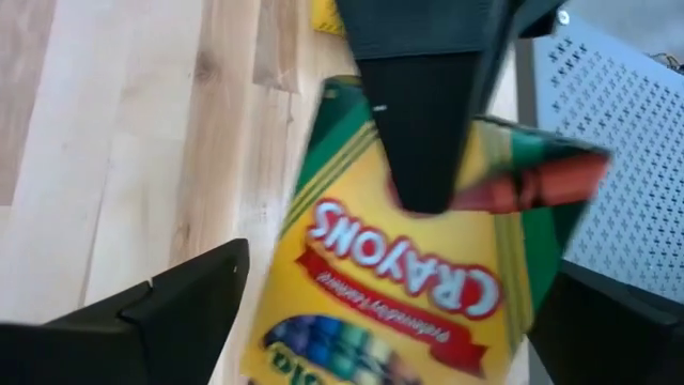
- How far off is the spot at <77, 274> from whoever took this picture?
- Looks like 21.3 cm.
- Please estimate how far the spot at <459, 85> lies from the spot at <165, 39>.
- Estimated: 26.2 cm.
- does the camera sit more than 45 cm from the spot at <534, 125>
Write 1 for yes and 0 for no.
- 0
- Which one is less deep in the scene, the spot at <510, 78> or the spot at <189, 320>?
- The spot at <189, 320> is the nearer one.
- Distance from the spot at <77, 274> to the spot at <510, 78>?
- approx 47.2 cm
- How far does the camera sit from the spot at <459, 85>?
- The spot at <459, 85> sits about 6.5 cm away.
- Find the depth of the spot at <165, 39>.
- Around 25.5 cm.
